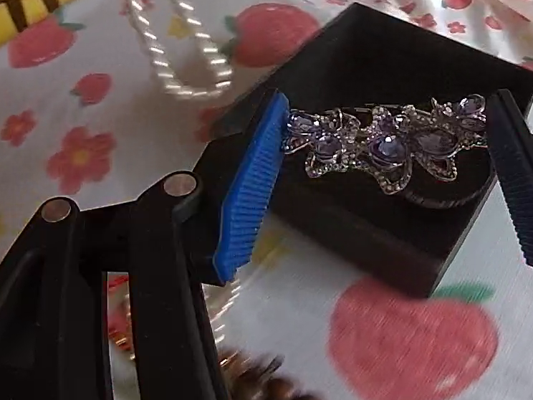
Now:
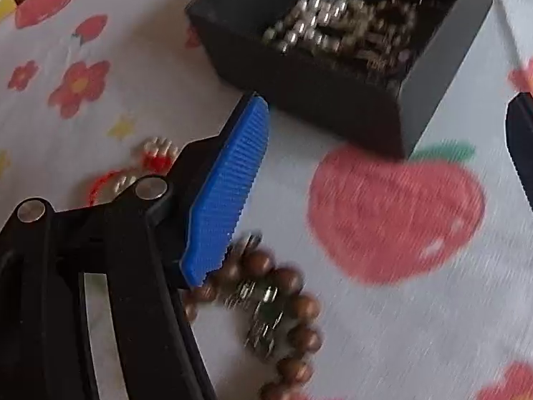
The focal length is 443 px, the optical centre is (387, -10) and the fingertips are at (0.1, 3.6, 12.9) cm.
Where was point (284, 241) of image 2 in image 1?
[306, 369]
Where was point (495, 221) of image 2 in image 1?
[506, 357]
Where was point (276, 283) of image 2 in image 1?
out of view
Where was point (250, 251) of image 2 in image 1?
[274, 375]
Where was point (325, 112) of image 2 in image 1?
[347, 245]
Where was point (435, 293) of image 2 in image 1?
out of view
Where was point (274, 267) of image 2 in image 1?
[298, 395]
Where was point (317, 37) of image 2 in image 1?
[341, 160]
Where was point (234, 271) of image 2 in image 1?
[258, 395]
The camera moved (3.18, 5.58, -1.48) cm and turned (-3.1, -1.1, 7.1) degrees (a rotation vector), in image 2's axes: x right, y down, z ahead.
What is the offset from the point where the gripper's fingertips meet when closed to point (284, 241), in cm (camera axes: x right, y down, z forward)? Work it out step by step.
Match in image 1: (306, 369)
Lens distortion: too large to triangulate
Depth by eye ≈ 16.8 cm
Right of the camera ≈ -4.5 cm
Down from the camera ≈ 11.0 cm
Offset = (right, down, depth) − fingertips = (-4.5, 11.0, 16.8) − (0.1, 3.6, 12.9) = (-4.6, 7.4, 3.9) cm
Is that point where the fingertips would close? no
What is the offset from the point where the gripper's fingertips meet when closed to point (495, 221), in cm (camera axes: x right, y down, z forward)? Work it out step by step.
Match in image 1: (506, 357)
Lens distortion: too large to triangulate
Depth by eye ≈ 16.9 cm
Right of the camera ≈ 4.7 cm
Down from the camera ≈ 10.0 cm
Offset = (right, down, depth) − fingertips = (4.7, 10.0, 16.9) − (0.1, 3.6, 12.9) = (4.6, 6.4, 4.0) cm
Is that point where the fingertips would close? no
